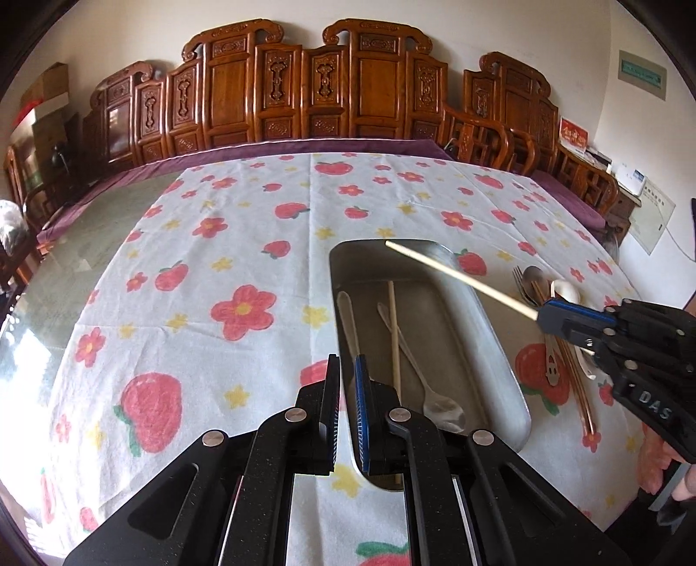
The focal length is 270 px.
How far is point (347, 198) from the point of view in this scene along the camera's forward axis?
420mm

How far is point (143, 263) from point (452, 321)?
0.404 metres

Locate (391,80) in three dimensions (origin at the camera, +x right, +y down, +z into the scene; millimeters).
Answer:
(203, -1004, 937)

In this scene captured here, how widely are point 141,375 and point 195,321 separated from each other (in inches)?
3.26

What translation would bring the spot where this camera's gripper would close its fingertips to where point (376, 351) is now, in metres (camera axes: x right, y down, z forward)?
(0.025, 0.013, 0.099)

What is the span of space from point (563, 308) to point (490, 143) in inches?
37.38

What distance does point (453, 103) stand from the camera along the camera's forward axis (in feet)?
3.374

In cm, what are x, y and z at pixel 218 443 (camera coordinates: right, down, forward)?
(-3.8, 4.3, 6.4)

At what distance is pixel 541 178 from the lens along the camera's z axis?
3.203ft

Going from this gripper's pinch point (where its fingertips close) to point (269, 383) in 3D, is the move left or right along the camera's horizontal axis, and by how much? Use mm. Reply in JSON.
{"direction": "left", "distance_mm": 64}

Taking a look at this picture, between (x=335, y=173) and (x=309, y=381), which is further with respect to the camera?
(x=335, y=173)

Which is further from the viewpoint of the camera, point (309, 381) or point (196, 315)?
point (196, 315)

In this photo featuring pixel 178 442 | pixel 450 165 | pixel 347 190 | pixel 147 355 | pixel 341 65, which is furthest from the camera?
pixel 341 65

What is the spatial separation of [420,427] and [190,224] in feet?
1.401

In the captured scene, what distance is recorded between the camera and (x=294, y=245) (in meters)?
0.327

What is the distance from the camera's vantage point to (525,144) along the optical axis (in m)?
0.686

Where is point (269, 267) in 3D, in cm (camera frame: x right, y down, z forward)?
(-9.0, -3.3, 29.9)

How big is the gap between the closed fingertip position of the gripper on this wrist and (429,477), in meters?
0.081

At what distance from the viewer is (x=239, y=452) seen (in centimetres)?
6.7

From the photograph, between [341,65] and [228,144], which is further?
[228,144]

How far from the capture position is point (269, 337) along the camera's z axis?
0.774ft

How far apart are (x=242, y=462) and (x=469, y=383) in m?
0.203

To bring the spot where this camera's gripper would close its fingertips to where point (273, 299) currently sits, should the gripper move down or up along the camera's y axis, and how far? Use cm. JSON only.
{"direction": "up", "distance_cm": 3.1}

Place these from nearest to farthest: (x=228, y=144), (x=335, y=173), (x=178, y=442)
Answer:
(x=178, y=442)
(x=335, y=173)
(x=228, y=144)

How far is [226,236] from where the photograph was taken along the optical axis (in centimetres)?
33.9

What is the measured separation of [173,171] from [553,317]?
1.218 meters

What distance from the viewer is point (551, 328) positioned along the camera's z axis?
12.5 centimetres
